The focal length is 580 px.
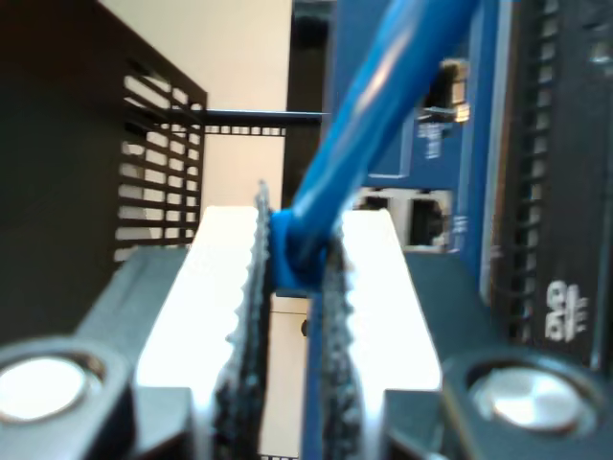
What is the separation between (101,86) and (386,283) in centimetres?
33.8

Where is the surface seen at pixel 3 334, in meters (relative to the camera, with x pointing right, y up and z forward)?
(-0.159, -0.055, 0.301)

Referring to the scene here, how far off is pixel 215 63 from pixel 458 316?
2.031 meters

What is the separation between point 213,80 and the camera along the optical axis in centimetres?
200.2

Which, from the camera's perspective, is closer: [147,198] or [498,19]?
[498,19]

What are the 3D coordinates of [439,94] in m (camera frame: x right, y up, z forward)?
(0.035, 0.037, 0.163)

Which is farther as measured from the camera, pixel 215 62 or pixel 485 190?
pixel 215 62

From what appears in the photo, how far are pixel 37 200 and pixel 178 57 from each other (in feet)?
6.006

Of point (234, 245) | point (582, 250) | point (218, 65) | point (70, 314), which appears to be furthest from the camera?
point (218, 65)

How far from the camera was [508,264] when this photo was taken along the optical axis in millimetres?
148

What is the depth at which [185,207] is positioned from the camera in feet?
1.883

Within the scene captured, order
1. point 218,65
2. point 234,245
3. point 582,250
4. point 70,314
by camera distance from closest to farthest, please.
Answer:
point 234,245 → point 582,250 → point 70,314 → point 218,65

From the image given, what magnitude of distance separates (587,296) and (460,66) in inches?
2.72

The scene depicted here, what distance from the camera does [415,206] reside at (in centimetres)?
17.4

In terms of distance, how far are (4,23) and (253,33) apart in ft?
5.804

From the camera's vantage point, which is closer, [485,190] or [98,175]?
[485,190]

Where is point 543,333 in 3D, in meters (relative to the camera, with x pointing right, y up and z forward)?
(0.058, -0.027, 0.149)

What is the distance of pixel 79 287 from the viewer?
372mm

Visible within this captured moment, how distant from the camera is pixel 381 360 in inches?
2.73

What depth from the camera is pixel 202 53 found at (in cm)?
200.4

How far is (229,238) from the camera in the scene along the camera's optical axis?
0.322 feet

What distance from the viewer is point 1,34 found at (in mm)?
277

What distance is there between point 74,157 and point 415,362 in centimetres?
32.6
